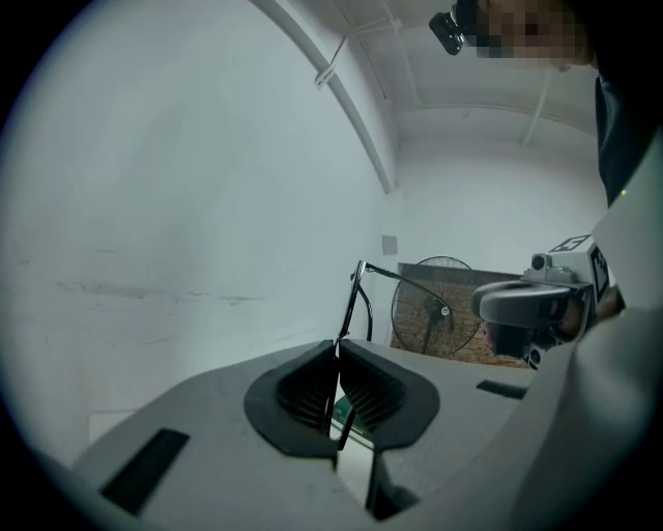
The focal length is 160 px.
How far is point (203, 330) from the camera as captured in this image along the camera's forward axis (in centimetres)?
30.6

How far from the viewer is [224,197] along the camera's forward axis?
325mm

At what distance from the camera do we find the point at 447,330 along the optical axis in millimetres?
1286

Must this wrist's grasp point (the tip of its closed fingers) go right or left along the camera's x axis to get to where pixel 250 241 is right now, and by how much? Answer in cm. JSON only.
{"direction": "left", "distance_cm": 23.7}

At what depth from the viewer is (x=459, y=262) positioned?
1220mm

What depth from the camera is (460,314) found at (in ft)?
4.134

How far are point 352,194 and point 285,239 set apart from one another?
589 mm

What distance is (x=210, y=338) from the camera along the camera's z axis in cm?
32.0

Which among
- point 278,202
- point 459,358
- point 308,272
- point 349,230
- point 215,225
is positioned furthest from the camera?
point 459,358

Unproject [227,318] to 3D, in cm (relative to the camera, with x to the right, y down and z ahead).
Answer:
(-28.2, 14.9, 36.1)

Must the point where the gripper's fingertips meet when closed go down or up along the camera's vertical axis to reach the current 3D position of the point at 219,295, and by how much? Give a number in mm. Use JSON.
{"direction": "down", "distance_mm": 27}

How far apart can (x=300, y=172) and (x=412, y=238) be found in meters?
1.327

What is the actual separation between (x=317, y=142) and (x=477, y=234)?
5.146 ft

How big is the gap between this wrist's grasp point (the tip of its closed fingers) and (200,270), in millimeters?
368

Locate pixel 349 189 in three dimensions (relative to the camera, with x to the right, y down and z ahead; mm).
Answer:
(101, -435, 863)

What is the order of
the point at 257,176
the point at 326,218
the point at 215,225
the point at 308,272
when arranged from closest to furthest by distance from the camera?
1. the point at 215,225
2. the point at 257,176
3. the point at 308,272
4. the point at 326,218

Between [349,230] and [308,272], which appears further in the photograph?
[349,230]

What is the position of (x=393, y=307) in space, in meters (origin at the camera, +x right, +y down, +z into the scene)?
(0.668, 0.487, 1.623)

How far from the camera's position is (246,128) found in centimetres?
32.2

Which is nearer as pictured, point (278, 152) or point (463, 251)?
point (278, 152)

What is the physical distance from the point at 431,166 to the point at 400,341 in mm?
2039

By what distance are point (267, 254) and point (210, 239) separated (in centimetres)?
17.4

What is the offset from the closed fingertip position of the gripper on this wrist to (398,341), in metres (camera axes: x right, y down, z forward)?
(0.713, 0.805, 1.424)

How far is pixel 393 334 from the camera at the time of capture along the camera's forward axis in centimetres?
158.0

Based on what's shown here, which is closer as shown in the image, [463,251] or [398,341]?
[463,251]

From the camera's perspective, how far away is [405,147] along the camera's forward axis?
1.696 m

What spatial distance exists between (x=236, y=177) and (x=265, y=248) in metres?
0.215
